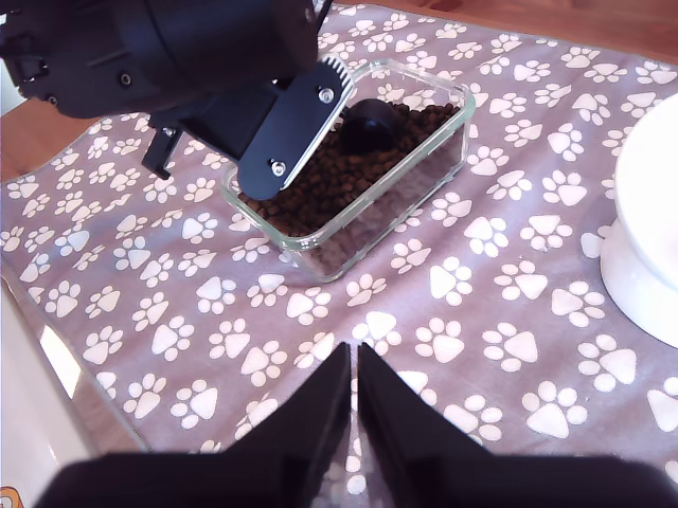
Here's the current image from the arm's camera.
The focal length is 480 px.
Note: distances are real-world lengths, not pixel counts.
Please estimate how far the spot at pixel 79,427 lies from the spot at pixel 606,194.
40.9 centimetres
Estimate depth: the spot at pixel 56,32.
17.9 centimetres
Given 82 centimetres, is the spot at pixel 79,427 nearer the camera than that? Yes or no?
yes
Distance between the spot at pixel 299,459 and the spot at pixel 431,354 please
25.2 centimetres
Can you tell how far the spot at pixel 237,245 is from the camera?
40.8 centimetres
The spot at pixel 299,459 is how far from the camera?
6.6 centimetres
